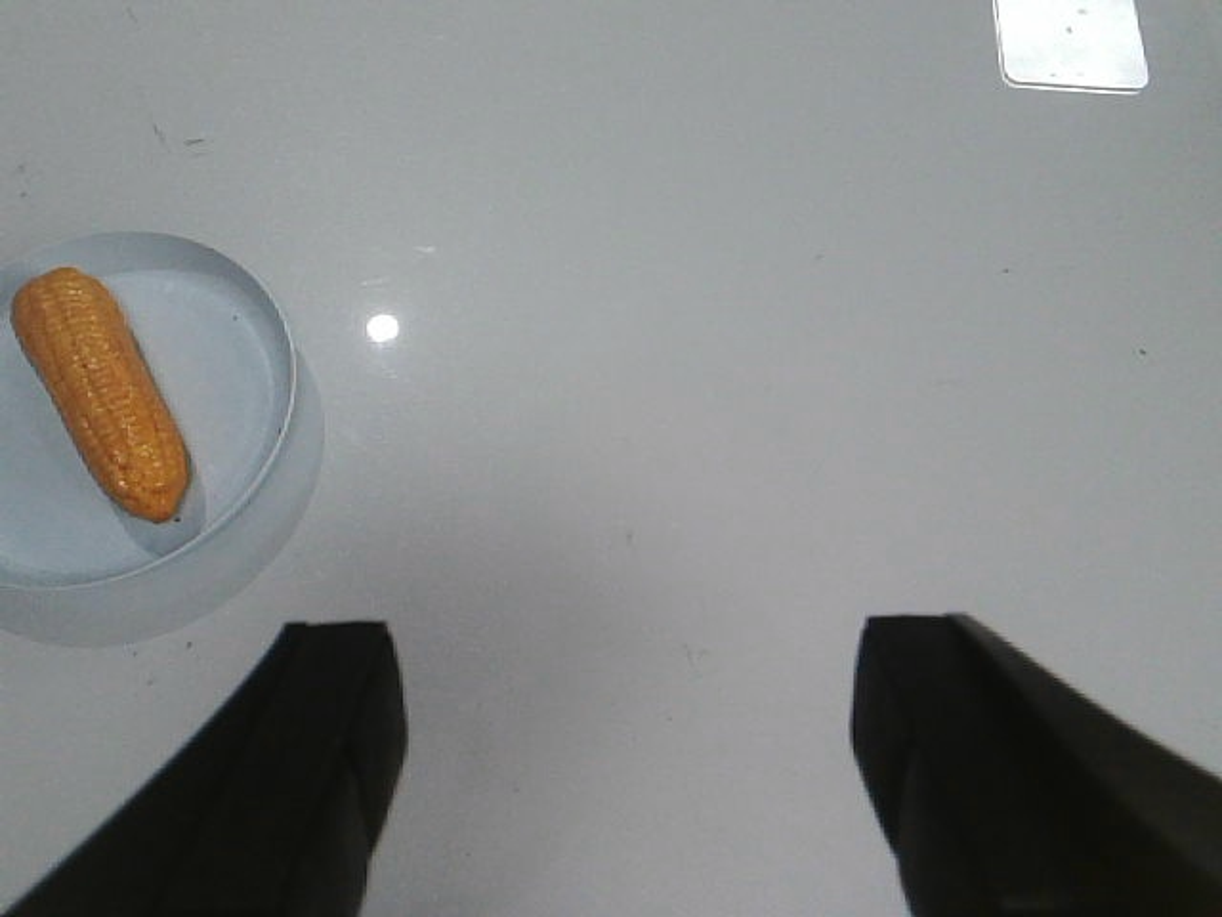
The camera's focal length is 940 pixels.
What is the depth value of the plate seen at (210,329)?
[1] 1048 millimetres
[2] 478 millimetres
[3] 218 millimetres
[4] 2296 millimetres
[2] 478 millimetres
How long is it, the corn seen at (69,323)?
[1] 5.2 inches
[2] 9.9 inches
[1] 5.2 inches
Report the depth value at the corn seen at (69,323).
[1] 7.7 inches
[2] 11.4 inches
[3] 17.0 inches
[3] 17.0 inches
